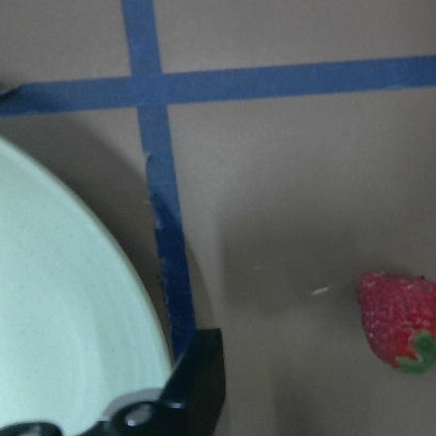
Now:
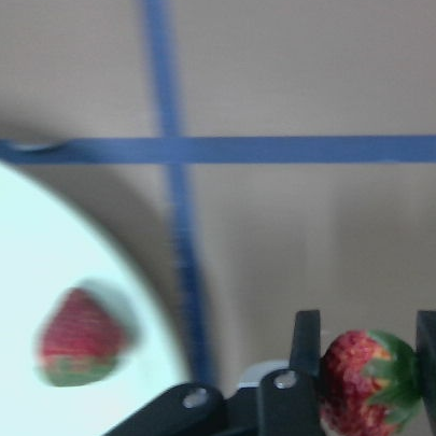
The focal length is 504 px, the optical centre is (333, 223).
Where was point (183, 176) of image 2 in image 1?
[159, 119]
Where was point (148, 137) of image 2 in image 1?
[115, 76]
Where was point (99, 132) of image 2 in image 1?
[58, 74]
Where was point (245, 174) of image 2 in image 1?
[232, 113]
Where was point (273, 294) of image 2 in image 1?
[271, 252]
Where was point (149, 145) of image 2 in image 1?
[117, 86]
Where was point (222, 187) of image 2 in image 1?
[205, 130]
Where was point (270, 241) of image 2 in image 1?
[264, 190]
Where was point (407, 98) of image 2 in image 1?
[412, 13]
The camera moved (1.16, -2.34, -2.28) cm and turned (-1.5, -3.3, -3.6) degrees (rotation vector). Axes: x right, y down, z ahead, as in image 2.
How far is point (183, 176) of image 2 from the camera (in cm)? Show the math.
Same point in image 1: (159, 119)
Lens distortion: small
Corrected for the turn = (159, 119) rotated by (1.5, 3.3, 3.6) degrees = (197, 97)
Parallax in y = 97 - 176 = -79 px
Pixels from centre = 97 - 223 = -126 px
Depth = (focal length × move down - pixels from centre × move ahead) / parallax = (504 × (-2.34) - (-126) × (-2.28)) / (-79) = (-1179.36 - 287.28) / (-79) = -1466.64 / (-79) = 18.6 cm
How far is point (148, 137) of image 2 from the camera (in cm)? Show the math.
Same point in image 1: (115, 76)
Lens distortion: small
Corrected for the turn = (115, 76) rotated by (1.5, 3.3, 3.6) degrees = (157, 53)
Parallax in y = 53 - 137 = -84 px
Pixels from centre = 53 - 223 = -170 px
Depth = (focal length × move down - pixels from centre × move ahead) / parallax = (504 × (-2.34) - (-170) × (-2.28)) / (-84) = (-1179.36 - 387.6) / (-84) = -1566.96 / (-84) = 18.7 cm
